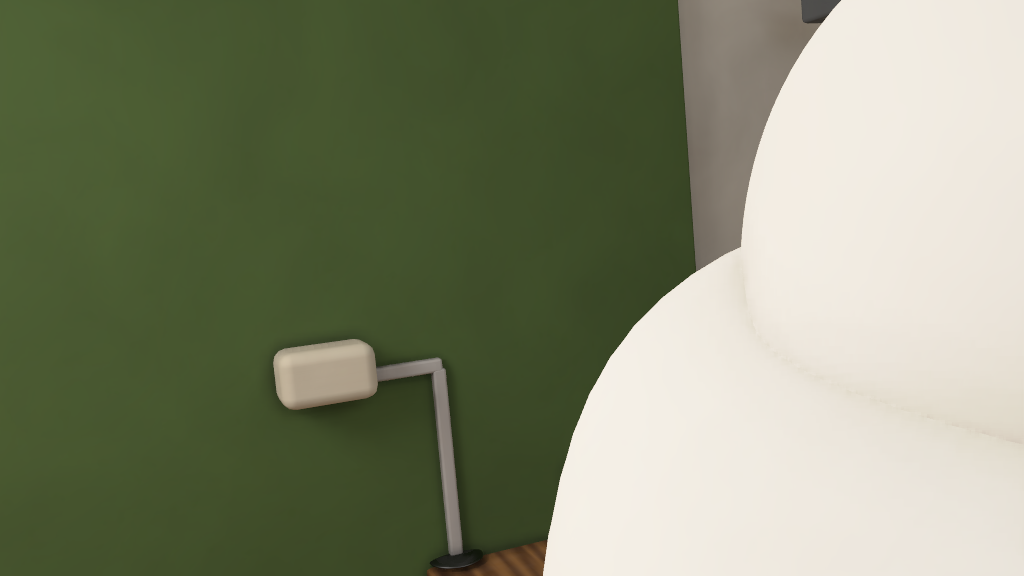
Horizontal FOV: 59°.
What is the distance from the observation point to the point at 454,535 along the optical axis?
224.8cm

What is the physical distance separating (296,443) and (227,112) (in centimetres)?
77.3

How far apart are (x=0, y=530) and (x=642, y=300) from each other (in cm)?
159.7

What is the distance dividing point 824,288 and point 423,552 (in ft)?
7.117

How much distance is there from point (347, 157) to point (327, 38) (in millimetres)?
275

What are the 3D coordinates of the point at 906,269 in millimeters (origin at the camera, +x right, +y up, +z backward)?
(75, 4, -172)

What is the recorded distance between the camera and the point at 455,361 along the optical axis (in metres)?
2.240

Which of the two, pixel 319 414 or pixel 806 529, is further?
pixel 319 414

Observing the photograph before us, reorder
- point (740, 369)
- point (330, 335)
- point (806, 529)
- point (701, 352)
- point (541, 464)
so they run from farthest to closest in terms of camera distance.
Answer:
point (541, 464) → point (330, 335) → point (701, 352) → point (740, 369) → point (806, 529)

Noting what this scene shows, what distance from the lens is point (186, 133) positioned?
1974mm

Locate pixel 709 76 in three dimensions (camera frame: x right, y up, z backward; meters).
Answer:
(0.554, 0.593, -2.522)

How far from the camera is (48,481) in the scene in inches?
75.35

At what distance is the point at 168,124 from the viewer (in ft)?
6.428

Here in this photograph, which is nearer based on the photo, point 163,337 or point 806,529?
point 806,529

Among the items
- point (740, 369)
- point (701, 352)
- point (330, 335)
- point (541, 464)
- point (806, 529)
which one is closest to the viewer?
point (806, 529)

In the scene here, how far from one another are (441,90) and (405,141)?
0.155 meters

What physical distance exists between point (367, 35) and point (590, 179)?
670mm

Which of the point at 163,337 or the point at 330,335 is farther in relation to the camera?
the point at 330,335

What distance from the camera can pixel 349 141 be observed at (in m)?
2.108

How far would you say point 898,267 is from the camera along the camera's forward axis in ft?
0.569

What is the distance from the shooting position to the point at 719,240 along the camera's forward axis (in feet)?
8.424

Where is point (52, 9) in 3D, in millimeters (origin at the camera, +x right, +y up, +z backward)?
(-952, 577, -1863)

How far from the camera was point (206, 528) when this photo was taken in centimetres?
204.1
